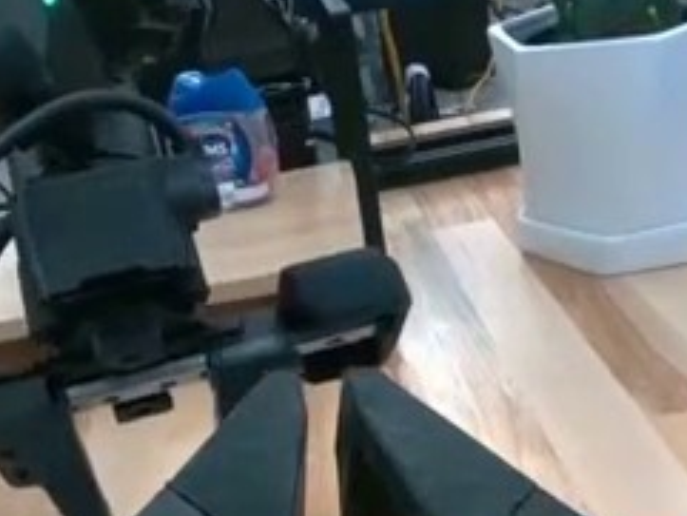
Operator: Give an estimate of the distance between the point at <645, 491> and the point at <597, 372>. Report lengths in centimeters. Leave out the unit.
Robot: 9.7
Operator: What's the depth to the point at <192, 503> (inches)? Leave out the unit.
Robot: 2.8
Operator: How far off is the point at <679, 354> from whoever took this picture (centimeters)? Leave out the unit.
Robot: 48.0
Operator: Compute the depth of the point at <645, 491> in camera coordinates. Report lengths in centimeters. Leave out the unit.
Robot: 38.7
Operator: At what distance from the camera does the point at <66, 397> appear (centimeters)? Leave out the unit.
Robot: 28.0
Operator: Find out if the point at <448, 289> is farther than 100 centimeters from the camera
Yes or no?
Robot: No.
